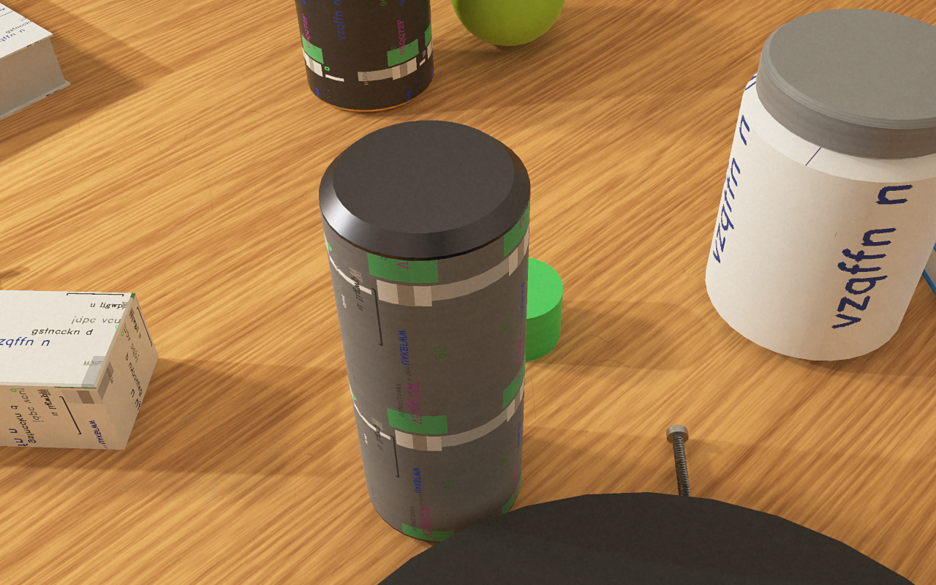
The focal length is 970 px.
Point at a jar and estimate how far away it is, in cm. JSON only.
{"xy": [829, 186], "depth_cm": 30.9}
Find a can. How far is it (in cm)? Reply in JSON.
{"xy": [432, 318], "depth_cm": 23.9}
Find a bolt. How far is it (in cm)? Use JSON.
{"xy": [678, 442], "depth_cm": 33.8}
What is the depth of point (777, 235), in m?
0.333
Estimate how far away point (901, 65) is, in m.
0.313
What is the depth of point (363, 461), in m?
0.309
